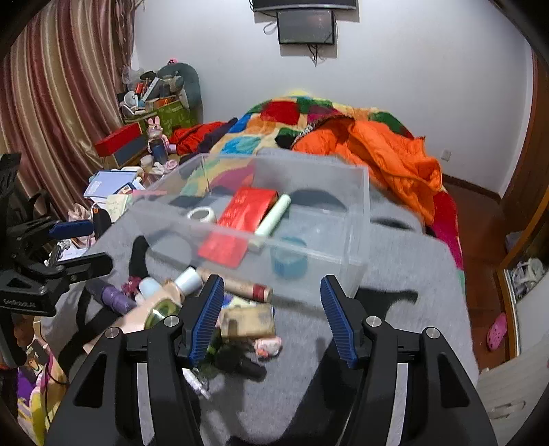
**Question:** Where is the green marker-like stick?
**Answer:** It is in the clear plastic bin, next to a red object.

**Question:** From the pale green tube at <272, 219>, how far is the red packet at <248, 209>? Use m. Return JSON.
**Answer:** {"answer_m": 0.035}

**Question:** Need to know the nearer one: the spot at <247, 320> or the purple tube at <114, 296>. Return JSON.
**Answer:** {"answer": "spot at <247, 320>"}

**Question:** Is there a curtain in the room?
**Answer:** Yes, a striped curtain hangs on the left.

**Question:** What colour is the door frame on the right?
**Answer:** The door frame is dark brown.

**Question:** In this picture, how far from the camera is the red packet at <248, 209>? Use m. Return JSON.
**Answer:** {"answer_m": 0.274}

